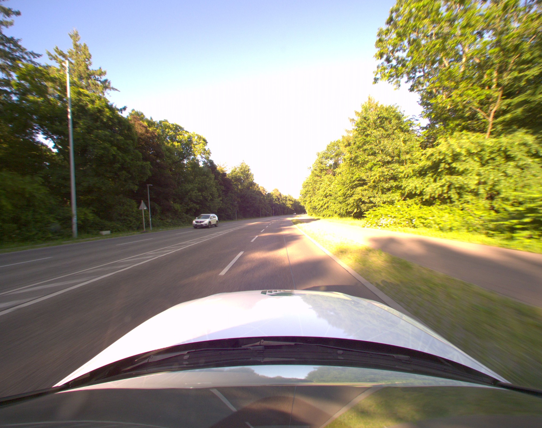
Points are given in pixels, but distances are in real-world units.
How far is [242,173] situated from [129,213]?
53400mm

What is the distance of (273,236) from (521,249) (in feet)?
34.5

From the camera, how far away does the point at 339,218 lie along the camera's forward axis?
31.5m

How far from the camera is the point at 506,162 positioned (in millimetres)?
10933

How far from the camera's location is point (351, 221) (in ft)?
75.7

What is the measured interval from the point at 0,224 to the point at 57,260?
33.0 ft

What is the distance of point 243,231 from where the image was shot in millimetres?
17007

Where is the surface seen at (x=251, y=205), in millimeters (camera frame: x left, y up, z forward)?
(8538, 2792, 74352)

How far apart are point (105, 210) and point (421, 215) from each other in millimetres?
29538

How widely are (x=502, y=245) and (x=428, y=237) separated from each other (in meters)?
2.90

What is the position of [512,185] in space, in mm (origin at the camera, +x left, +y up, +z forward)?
(-12908, 1440, 11025)

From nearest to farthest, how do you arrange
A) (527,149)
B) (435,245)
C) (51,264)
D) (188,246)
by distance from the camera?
(51,264), (435,245), (188,246), (527,149)

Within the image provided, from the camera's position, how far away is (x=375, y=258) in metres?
6.22

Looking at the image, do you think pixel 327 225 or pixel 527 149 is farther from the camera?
pixel 327 225

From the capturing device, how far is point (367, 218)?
1754 centimetres

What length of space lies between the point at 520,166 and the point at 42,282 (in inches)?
845

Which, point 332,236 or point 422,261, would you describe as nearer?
point 422,261

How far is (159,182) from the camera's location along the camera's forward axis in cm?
2868

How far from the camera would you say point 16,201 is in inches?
503

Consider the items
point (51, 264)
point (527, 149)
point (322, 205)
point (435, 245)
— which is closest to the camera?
point (51, 264)

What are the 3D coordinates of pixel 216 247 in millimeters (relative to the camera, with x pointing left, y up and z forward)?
(2717, -1581, 9453)

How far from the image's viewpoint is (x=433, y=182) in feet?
44.2

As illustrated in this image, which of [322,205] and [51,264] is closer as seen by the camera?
[51,264]
